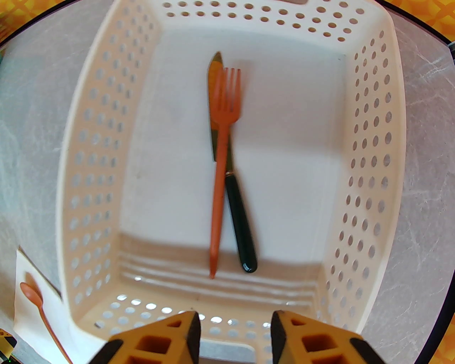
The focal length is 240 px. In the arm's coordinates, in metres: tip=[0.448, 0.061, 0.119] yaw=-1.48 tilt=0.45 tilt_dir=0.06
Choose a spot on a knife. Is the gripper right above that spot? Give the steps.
Knife: at (242, 228)
Spot straight below the gripper: (232, 250)
Error right in the picture ≈ 0.008 m
Error up in the picture ≈ 0.020 m
Picture right, in the arm's axes = (cos(yaw), sin(yaw)) = (cos(-1.48), sin(-1.48)) = (0.091, -0.996)
Picture up, in the arm's axes = (-sin(yaw), cos(yaw)) = (0.996, 0.091)
Move = error right * picture right + error up * picture up = 0.008 * (0.091, -0.996) + 0.020 * (0.996, 0.091) = (0.021, -0.006) m
New position = tip + move = (0.448, 0.061) + (0.021, -0.006) = (0.469, 0.055) m
Distance to move = sqrt(0.021^2 + (-0.006)^2) = 0.022 m
Lined up (within 0.02 m)? 0.022 >= 0.02, so no
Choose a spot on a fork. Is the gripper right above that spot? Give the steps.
Fork: at (220, 160)
Spot straight below the gripper: (232, 250)
Error right in the picture ≈ -0.008 m
Error up in the picture ≈ 0.075 m
Picture right, in the arm's axes = (cos(yaw), sin(yaw)) = (cos(-1.48), sin(-1.48)) = (0.091, -0.996)
Picture up, in the arm's axes = (-sin(yaw), cos(yaw)) = (0.996, 0.091)
Move = error right * picture right + error up * picture up = -0.008 * (0.091, -0.996) + 0.075 * (0.996, 0.091) = (0.074, 0.015) m
New position = tip + move = (0.448, 0.061) + (0.074, 0.015) = (0.522, 0.076) m
Distance to move = sqrt(0.074^2 + 0.015^2) = 0.076 m
Lined up (within 0.02 m)? 0.076 >= 0.02, so no
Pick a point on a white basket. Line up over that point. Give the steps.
White basket: at (394, 142)
Spot straight below the gripper: (232, 250)
Error right in the picture ≈ 0.099 m
Error up in the picture ≈ 0.080 m
Picture right, in the arm's axes = (cos(yaw), sin(yaw)) = (cos(-1.48), sin(-1.48)) = (0.091, -0.996)
Picture up, in the arm's axes = (-sin(yaw), cos(yaw)) = (0.996, 0.091)
Move = error right * picture right + error up * picture up = 0.099 * (0.091, -0.996) + 0.080 * (0.996, 0.091) = (0.089, -0.091) m
New position = tip + move = (0.448, 0.061) + (0.089, -0.091) = (0.537, -0.030) m
Distance to move = sqrt(0.089^2 + (-0.091)^2) = 0.127 m
Lined up already (within 0.02 m)? 0.127 >= 0.02, so no
